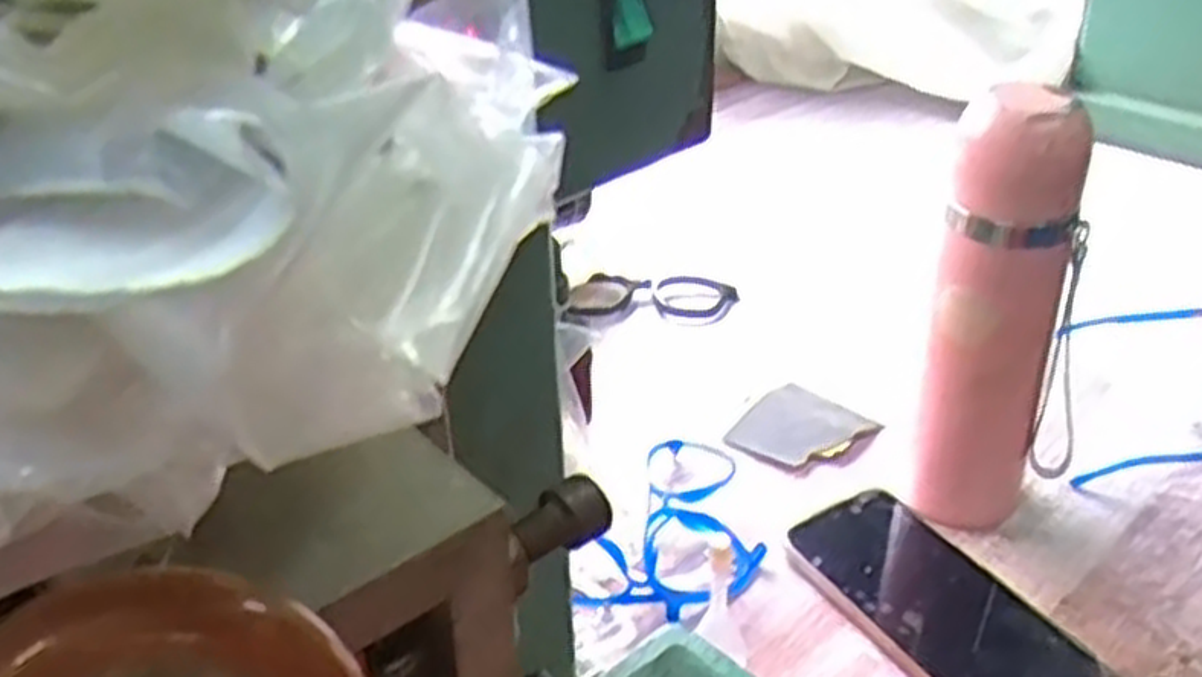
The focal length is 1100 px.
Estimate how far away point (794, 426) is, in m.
0.674
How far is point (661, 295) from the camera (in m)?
0.830
